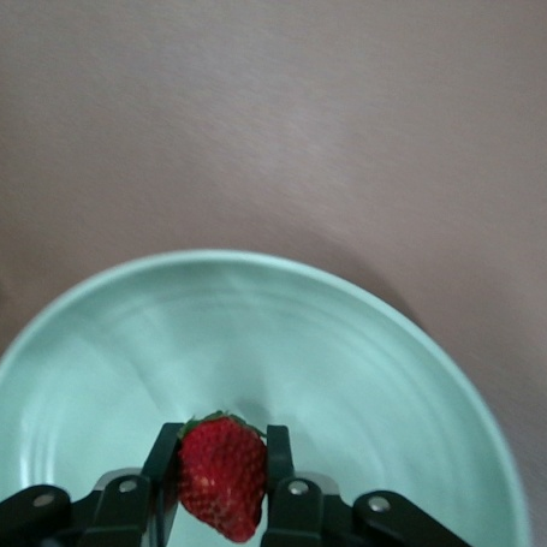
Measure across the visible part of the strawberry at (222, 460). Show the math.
Real size ≈ 3.5 cm
Edges: (220, 532), (224, 412)
Apparent size = √((224 - 220)² + (532 - 412)²) = 120 px
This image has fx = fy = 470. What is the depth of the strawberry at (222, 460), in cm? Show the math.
Depth = focal length × real size / apparent size = 470 × 3.5 / 120 = 13.7 cm
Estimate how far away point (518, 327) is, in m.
0.163
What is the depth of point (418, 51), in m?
0.159
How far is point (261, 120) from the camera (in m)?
0.171
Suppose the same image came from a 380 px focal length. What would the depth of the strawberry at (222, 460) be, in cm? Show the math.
Depth = focal length × real size / apparent size = 380 × 3.5 / 120 = 11.1 cm
